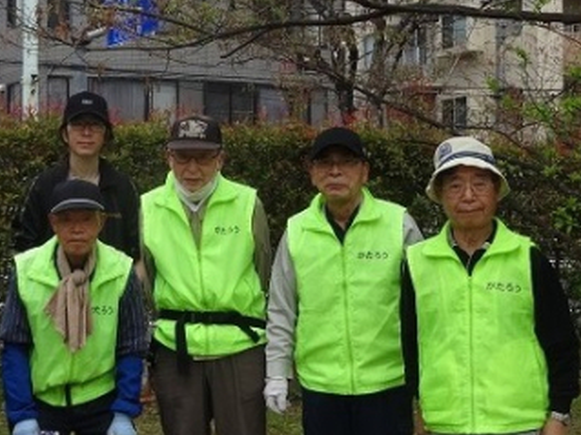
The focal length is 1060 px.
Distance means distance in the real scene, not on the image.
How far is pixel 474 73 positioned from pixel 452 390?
26.8 feet

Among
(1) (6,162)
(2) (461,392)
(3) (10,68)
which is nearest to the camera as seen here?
(2) (461,392)

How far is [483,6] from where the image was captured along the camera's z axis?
572 cm

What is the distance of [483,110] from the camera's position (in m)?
6.45

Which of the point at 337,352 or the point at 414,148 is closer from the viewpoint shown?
the point at 337,352

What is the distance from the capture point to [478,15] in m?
5.13

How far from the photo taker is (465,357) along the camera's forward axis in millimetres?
3717

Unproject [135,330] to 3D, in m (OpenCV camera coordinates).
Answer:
(-0.62, 0.45, 4.21)

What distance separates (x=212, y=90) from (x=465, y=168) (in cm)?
2084

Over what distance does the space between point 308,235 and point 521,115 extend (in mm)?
1329

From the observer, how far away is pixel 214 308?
167 inches

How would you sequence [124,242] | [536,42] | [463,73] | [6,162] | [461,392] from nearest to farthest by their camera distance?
[461,392] → [124,242] → [6,162] → [463,73] → [536,42]

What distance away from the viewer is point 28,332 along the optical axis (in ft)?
13.4

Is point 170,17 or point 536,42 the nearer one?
point 170,17

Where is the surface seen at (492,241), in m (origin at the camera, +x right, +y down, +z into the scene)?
(0.70, 0.08, 3.79)

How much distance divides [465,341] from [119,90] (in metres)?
23.4

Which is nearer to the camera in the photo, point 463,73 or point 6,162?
point 6,162

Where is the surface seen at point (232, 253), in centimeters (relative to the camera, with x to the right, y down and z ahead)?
(-24, 15, 426)

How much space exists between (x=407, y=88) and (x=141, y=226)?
4100 millimetres

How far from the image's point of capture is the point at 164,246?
4.30 meters

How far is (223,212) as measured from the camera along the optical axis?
4.30 m

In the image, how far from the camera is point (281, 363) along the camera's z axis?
418cm

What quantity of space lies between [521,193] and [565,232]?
64.0 inches
